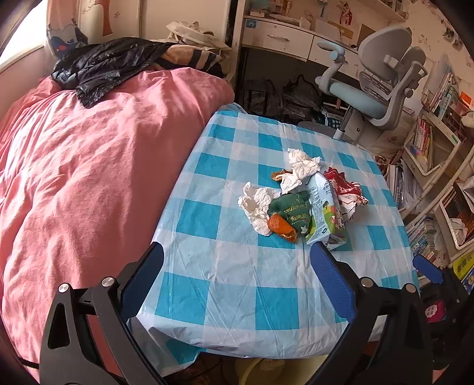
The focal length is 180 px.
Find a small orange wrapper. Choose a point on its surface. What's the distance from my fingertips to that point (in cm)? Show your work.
Where the fingertips would meet: at (235, 240), depth ≈ 13.1 cm
Small orange wrapper: at (281, 227), depth ≈ 24.2 cm
Forward = object depth - fingertip depth = 24.2 - 13.1 = 11.1 cm
Right of the fingertips ≈ 6.3 cm
Down from the fingertips ≈ 1.2 cm
Distance = √(forward² + right² + down²) = √(11.1² + 6.3² + 1.2²) = 12.8 cm
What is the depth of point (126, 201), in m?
0.218
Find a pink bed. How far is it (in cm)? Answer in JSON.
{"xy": [98, 166], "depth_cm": 21.7}
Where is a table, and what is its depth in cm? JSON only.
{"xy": [237, 284], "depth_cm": 19.7}
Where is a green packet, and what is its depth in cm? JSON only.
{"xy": [292, 212], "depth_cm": 25.3}
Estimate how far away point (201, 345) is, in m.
0.150
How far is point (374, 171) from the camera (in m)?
0.404
